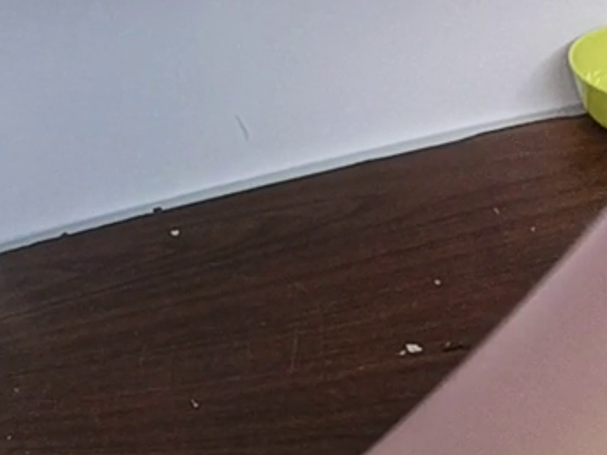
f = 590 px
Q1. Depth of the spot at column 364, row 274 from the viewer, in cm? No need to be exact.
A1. 37cm

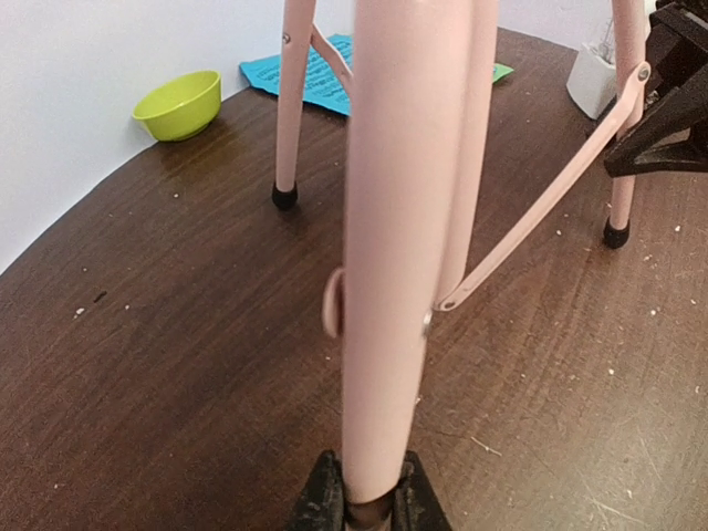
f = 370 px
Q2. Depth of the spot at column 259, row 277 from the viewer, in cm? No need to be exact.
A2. 25cm

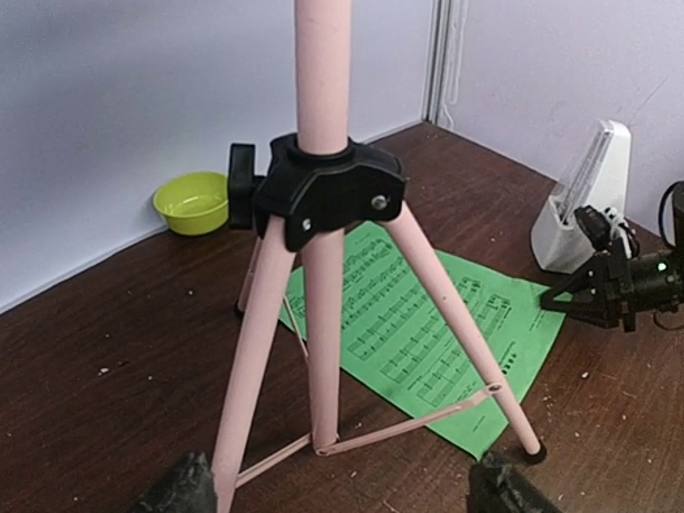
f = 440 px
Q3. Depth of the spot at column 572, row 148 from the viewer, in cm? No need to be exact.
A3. 73cm

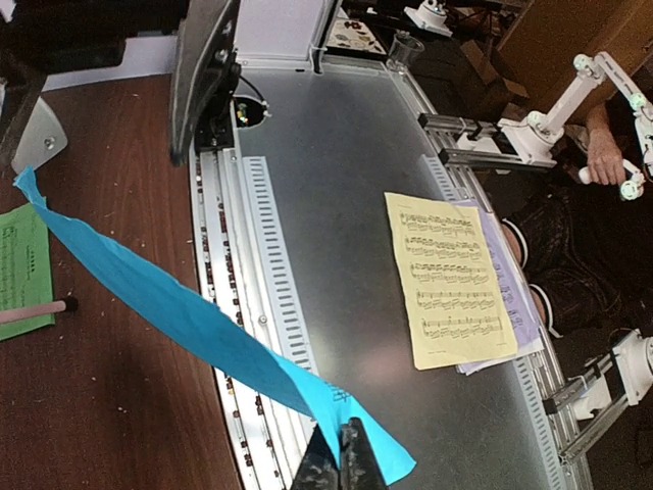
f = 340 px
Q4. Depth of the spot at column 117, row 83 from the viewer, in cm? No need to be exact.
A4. 55cm

